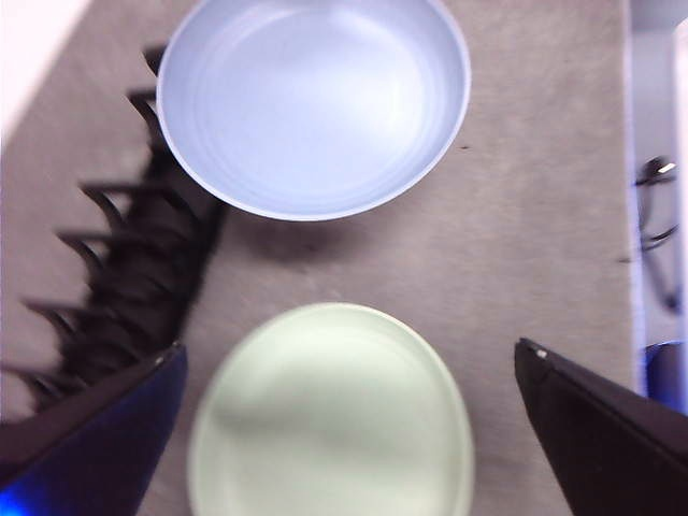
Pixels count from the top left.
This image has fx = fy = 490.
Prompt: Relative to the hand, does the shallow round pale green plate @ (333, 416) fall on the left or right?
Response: Left.

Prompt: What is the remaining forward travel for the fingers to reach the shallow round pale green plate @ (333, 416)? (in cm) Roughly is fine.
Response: 18 cm.

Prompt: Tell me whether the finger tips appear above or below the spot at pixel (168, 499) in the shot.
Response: Above.

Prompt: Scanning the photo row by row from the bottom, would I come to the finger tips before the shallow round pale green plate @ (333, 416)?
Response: No.

